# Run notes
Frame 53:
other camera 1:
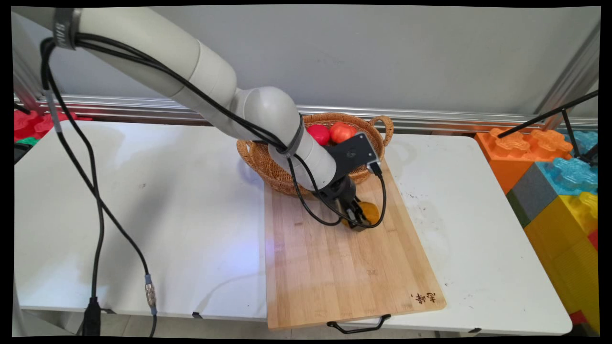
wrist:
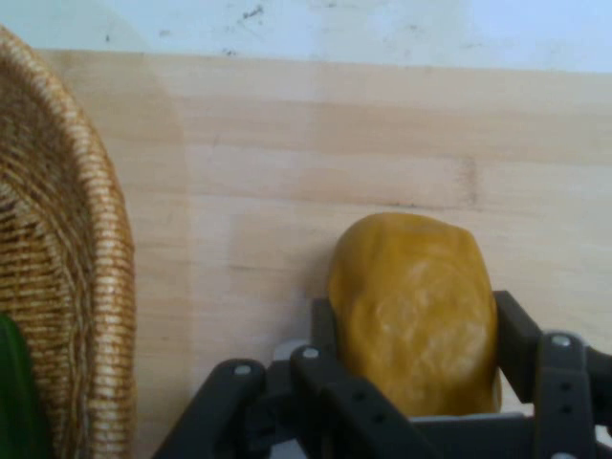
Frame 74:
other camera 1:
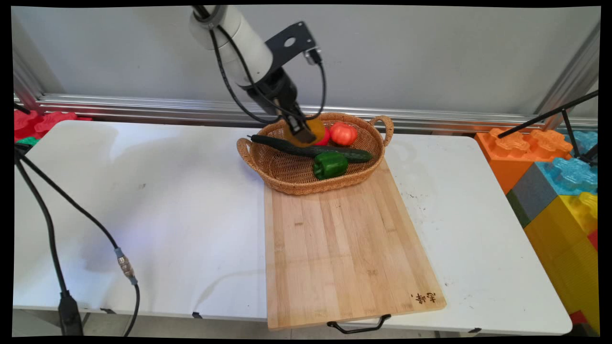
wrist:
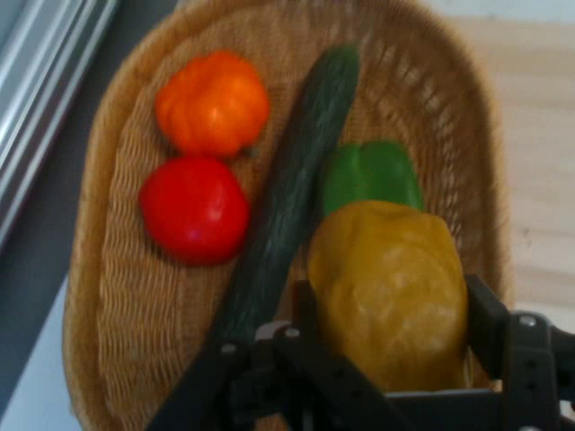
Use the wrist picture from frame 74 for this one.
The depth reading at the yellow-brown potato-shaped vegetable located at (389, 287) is 156 mm.
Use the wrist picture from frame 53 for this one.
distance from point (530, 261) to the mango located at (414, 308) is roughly 96 mm
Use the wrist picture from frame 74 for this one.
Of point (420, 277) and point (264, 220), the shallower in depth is point (420, 277).
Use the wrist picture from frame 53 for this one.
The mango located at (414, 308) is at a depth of 172 mm.
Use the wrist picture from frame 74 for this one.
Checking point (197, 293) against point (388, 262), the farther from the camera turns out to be point (197, 293).
